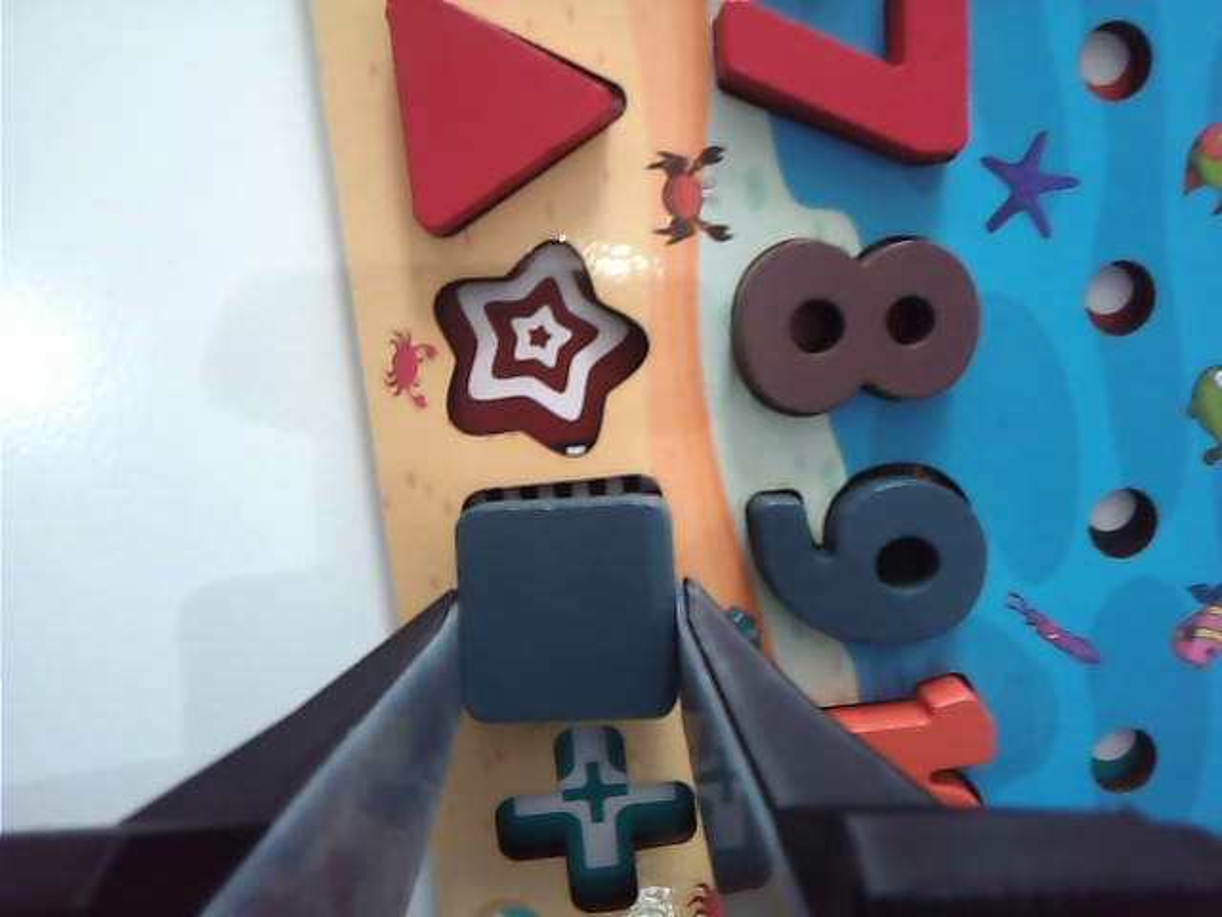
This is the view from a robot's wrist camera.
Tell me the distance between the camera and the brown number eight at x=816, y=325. About 13.6 cm.
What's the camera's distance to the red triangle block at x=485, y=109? About 12.4 cm.
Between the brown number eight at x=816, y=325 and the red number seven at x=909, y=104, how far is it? About 3.4 cm.
